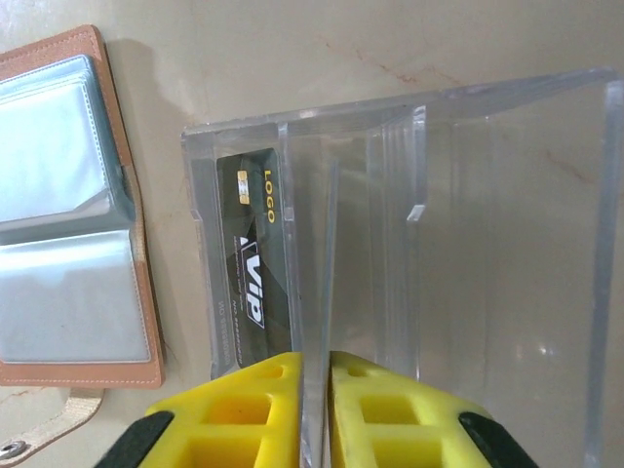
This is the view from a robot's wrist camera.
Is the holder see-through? Yes, it's clear.
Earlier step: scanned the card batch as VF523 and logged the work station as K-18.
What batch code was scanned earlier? VF523
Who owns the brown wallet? Can't tell who owns it from the photo.
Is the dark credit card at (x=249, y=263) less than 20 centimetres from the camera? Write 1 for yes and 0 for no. 1
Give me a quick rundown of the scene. Yellow gripper fingers are closed around a clear plastic divider or sheet at a transparent compartmented holder. A dark card sits in the holder's left slot. An open brown card wallet with clear sleeves lies on the beige surface to the left.
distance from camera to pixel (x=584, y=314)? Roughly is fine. 13 centimetres
